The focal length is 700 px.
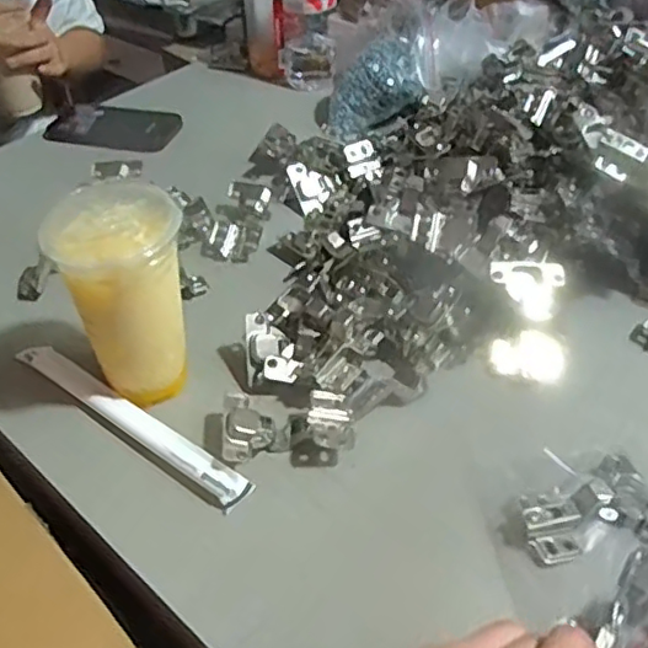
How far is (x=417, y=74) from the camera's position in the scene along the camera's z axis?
79.3cm

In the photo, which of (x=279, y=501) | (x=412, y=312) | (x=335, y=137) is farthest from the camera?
(x=335, y=137)

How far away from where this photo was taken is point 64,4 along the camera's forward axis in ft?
3.308

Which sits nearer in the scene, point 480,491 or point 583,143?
point 480,491

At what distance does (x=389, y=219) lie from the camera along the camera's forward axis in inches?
22.86

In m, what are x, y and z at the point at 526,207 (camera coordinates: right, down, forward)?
(0.169, -0.098, 0.592)

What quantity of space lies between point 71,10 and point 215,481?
86.0cm

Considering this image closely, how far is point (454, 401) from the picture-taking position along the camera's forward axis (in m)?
0.526

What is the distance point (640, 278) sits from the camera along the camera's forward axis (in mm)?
612

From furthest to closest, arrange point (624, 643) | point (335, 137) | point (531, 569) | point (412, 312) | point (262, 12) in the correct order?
point (262, 12) → point (335, 137) → point (412, 312) → point (531, 569) → point (624, 643)

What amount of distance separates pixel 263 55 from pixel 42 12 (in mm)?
289

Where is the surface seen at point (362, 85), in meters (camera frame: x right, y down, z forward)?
(0.044, -0.275, 0.800)

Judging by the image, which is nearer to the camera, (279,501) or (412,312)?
(279,501)

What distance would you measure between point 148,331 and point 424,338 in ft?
0.690

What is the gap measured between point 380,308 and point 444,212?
9.6 centimetres

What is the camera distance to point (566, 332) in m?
0.565

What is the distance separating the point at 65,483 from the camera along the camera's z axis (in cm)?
49.4

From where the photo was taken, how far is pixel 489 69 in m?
0.765

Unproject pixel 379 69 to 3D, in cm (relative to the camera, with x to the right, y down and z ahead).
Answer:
(6.3, -29.0, 79.0)

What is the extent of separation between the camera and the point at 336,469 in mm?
501

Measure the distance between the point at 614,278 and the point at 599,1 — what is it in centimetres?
33.2

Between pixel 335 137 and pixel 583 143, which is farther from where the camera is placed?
pixel 335 137

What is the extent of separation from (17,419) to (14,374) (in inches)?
2.23
